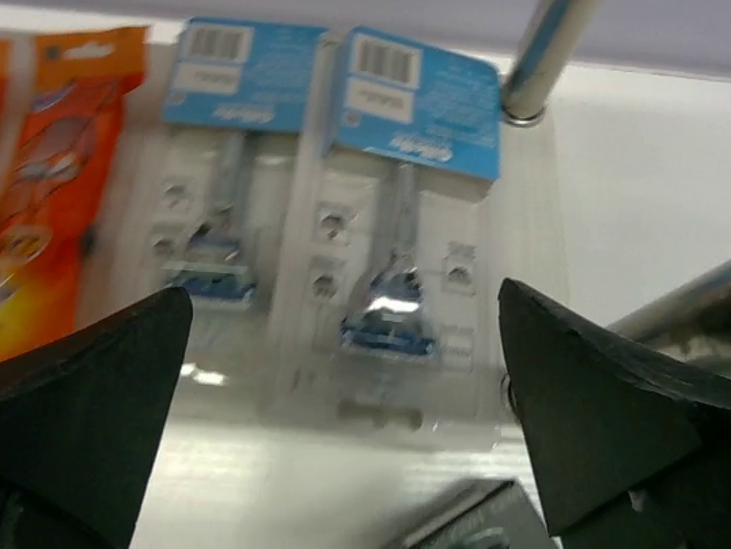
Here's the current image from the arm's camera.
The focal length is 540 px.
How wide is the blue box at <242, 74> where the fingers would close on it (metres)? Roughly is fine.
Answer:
0.07 m
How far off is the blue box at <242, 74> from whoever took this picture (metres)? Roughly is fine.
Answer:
0.27 m
